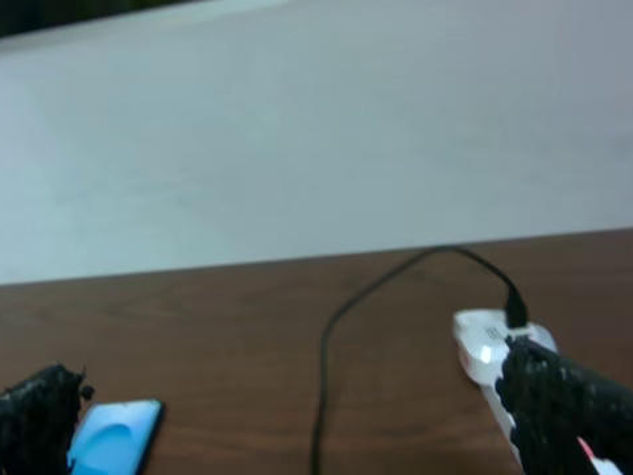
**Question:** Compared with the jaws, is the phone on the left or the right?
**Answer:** For the phone, it's left.

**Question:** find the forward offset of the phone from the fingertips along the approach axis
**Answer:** About 8.0 inches.

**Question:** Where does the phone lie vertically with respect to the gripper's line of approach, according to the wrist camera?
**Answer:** 9.7 inches down in the wrist view.

